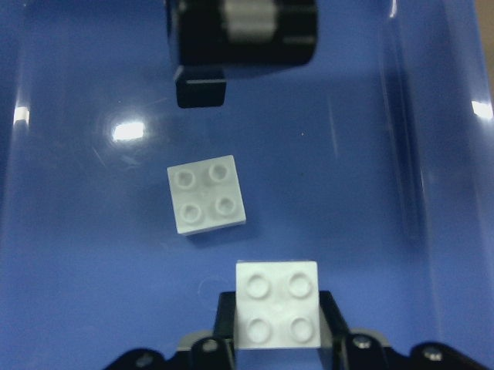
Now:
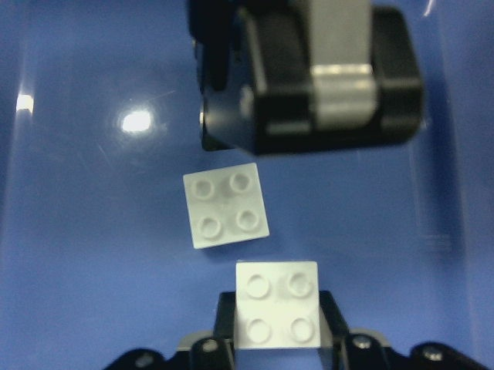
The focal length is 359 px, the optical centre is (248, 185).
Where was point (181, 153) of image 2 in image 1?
[166, 152]
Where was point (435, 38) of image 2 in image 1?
[395, 38]
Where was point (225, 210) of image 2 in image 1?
[205, 197]
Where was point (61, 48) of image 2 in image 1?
[55, 64]
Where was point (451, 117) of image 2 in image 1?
[414, 107]
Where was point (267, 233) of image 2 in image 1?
[244, 218]
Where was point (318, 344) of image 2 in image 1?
moved
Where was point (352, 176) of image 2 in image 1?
[324, 165]
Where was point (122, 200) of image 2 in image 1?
[113, 197]
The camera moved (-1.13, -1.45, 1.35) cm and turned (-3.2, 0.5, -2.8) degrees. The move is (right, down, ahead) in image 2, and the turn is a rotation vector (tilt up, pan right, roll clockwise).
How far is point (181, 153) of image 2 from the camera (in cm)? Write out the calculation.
Match in image 1: (166, 152)
Lens distortion: small
With the camera's turn undone = (166, 152) rotated by (3.2, -0.5, 2.8) degrees = (164, 127)
Parallax in y = 127 - 153 = -26 px
Pixels from centre = 127 - 185 = -58 px
Depth = (focal length * move down - pixels from centre * move ahead) / parallax = (359 * (-1.45) - (-58) * 1.35) / (-26) = (-520.55 - (-78.3)) / (-26) = -442.25 / (-26) = 17.0 cm
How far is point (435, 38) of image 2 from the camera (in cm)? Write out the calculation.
Match in image 1: (395, 38)
Lens distortion: small
With the camera's turn undone = (395, 38) rotated by (3.2, -0.5, 2.8) degrees = (403, 22)
Parallax in x = 403 - 435 = -32 px
Pixels from centre = 403 - 248 = 155 px
Depth = (focal length * move right - pixels from centre * move ahead) / parallax = (359 * (-1.13) - 155 * 1.35) / (-32) = (-405.67 - 209.25) / (-32) = -614.92 / (-32) = 19.2 cm
